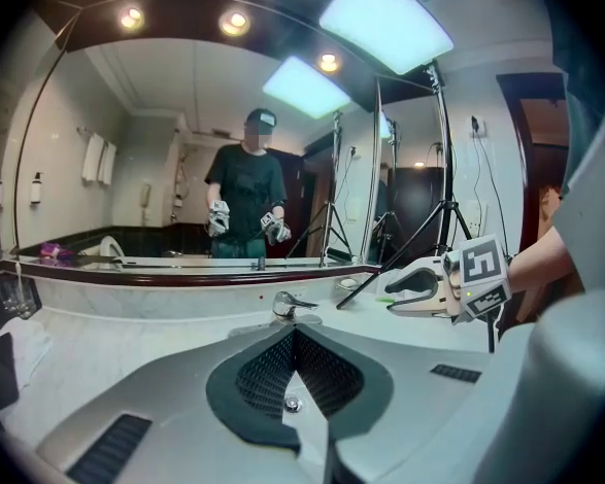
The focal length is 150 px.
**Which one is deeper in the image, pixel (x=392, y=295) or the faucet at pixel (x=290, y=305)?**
pixel (x=392, y=295)

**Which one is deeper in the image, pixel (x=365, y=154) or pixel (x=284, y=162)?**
pixel (x=284, y=162)

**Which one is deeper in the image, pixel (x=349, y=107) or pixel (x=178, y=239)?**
pixel (x=178, y=239)

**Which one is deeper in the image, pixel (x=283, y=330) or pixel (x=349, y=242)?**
pixel (x=349, y=242)

